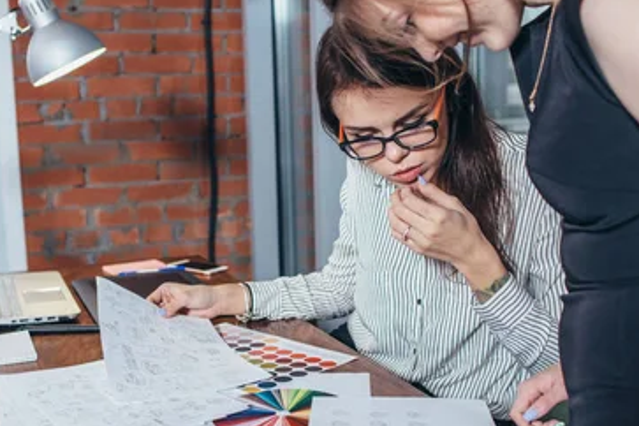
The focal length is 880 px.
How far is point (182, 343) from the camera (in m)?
1.121
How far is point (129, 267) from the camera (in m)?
1.911
